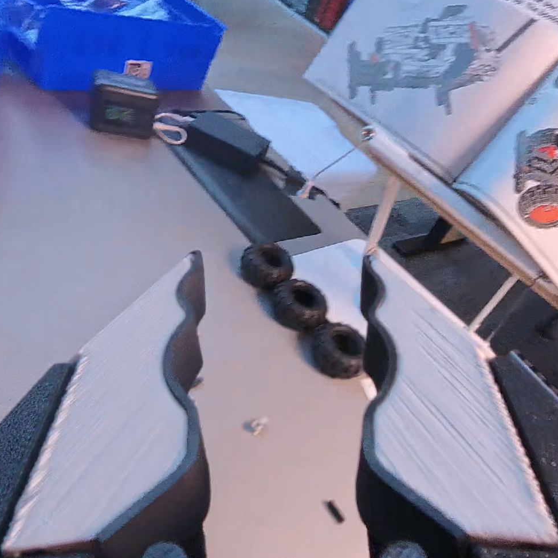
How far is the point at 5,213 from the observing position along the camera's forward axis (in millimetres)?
421

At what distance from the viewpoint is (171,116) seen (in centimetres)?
65.4

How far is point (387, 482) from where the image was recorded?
0.222 ft

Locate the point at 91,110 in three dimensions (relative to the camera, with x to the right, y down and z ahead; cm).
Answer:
(-22.2, -19.7, 56.4)

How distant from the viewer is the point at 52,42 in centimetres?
56.8

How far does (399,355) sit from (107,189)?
470 mm

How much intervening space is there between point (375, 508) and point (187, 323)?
0.054 meters

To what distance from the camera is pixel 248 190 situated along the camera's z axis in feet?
1.973

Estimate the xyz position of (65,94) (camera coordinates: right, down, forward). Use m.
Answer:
(-0.276, -0.236, 0.616)

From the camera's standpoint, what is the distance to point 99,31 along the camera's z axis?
0.597m

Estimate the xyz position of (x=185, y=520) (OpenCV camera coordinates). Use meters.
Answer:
(-0.015, 0.038, 0.070)

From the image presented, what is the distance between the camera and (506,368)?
0.090 metres

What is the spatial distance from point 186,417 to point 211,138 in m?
0.584

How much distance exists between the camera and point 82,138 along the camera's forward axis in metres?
0.555

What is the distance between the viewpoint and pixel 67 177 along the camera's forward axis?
0.490 meters
